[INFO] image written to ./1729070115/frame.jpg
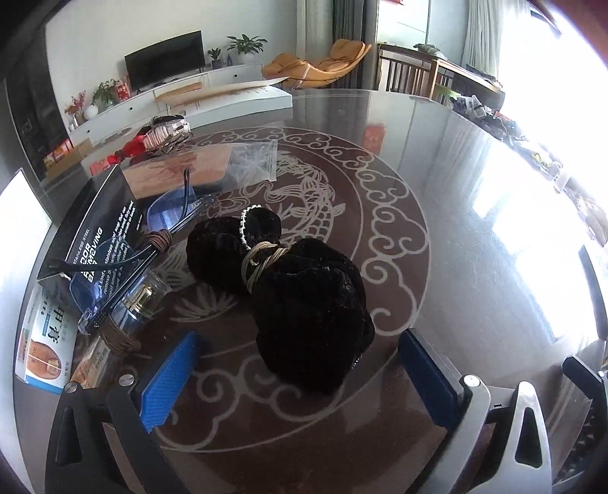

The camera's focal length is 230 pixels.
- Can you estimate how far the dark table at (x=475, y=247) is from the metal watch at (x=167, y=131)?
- Roughly 35.0 centimetres
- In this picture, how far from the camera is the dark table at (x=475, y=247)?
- Roughly 15.5 centimetres
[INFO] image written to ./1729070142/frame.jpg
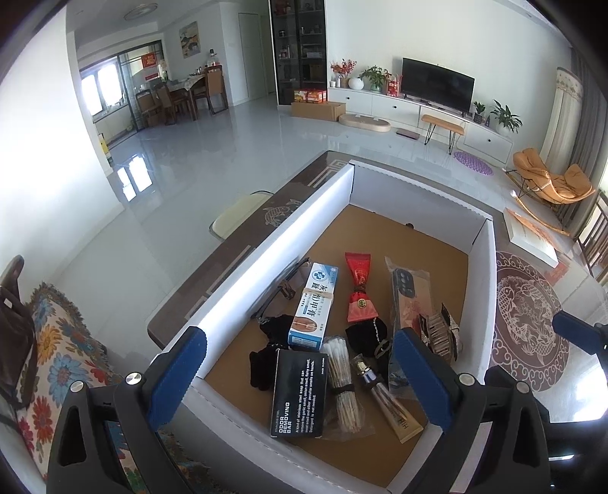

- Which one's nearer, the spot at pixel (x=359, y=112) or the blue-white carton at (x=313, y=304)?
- The blue-white carton at (x=313, y=304)
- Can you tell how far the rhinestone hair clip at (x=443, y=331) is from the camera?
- Roughly 24.3 centimetres
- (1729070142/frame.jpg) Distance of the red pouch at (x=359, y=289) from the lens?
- Roughly 32.7 centimetres
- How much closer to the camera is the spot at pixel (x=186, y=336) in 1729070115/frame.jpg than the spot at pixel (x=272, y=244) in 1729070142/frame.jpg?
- 19.1 centimetres
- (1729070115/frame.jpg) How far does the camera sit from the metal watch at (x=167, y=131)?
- Roughly 22.4 centimetres
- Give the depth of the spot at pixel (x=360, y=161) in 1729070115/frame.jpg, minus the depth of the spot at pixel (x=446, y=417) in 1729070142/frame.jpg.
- 16.8 centimetres
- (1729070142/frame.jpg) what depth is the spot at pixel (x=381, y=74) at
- Roughly 199.5 centimetres
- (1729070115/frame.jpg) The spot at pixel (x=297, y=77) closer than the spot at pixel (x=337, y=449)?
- No
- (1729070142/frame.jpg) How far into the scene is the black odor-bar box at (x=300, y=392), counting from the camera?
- Roughly 21.9 centimetres
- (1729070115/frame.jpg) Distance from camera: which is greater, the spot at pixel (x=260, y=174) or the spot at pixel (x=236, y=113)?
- The spot at pixel (x=236, y=113)
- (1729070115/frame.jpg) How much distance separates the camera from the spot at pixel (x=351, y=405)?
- Roughly 9.7 centimetres
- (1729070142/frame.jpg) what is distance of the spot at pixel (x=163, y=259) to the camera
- Roughly 118.8 centimetres
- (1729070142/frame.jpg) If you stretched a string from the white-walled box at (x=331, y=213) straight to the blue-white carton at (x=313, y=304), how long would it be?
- Roughly 19.9 centimetres
